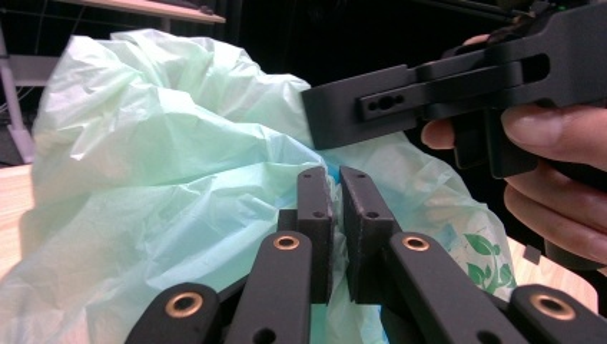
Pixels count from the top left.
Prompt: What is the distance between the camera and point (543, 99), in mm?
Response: 101mm.

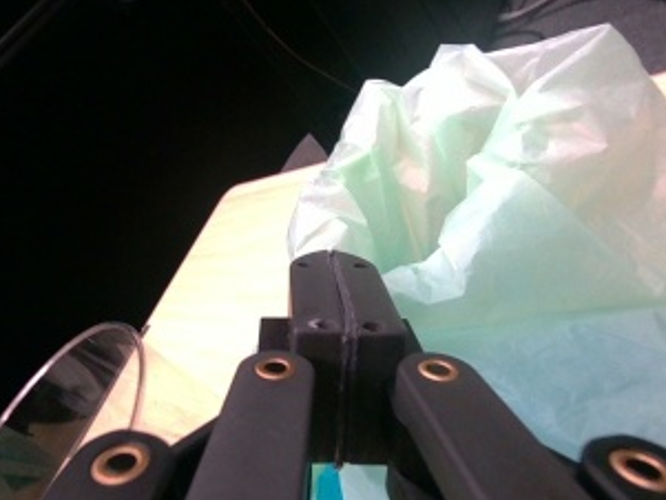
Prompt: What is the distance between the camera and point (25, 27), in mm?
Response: 964mm.

